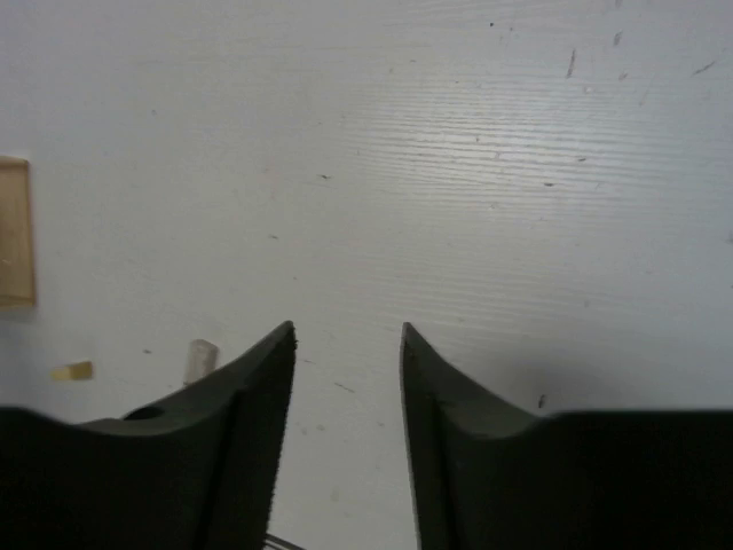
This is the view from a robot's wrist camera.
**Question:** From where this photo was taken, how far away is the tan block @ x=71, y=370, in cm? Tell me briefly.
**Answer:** About 43.3 cm from the camera.

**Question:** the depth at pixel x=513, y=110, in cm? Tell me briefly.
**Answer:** About 26.9 cm.

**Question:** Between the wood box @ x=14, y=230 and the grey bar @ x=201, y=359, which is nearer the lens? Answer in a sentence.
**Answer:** The grey bar is nearer the lens.

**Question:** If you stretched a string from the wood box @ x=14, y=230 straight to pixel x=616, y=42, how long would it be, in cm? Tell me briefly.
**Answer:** Roughly 57.5 cm in a straight line.

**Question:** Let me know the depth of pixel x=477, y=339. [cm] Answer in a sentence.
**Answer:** That's 29.1 cm.

